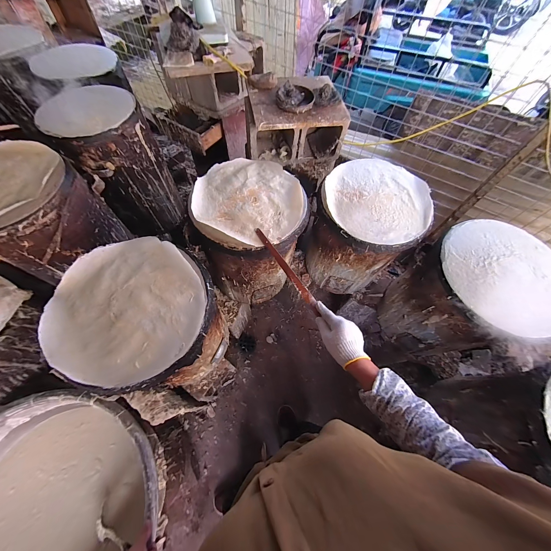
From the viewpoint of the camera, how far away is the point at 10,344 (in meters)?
0.906

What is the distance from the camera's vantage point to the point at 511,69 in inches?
33.60

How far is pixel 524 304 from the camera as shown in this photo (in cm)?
63.9

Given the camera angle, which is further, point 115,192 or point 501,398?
point 115,192

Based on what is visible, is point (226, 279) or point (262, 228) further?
point (226, 279)

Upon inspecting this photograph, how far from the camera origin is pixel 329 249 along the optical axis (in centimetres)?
88.2

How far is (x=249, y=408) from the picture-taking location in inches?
48.91

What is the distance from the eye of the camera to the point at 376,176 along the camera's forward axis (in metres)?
0.822

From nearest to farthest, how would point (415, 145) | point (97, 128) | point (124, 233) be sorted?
point (97, 128) < point (124, 233) < point (415, 145)

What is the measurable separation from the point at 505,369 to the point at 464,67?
7.554 feet

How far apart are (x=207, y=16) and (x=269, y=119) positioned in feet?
2.027

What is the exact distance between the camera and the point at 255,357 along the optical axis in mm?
1349

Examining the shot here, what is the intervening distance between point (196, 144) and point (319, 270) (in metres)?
0.872

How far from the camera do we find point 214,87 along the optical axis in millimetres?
1031

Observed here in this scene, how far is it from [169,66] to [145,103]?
1701 mm

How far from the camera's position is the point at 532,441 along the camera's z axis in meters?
0.530

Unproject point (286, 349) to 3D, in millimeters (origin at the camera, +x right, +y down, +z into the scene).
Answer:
(67, 447, 1389)

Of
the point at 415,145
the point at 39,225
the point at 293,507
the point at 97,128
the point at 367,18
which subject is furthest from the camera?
the point at 367,18

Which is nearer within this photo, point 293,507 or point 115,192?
point 293,507

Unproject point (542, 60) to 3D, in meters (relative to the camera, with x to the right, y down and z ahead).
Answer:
(0.893, -0.719, 0.773)

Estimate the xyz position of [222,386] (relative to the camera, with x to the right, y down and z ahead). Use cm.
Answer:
(-28.6, 60.2, 125.5)

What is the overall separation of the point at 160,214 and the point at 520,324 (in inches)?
60.22

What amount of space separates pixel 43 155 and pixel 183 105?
70.6cm
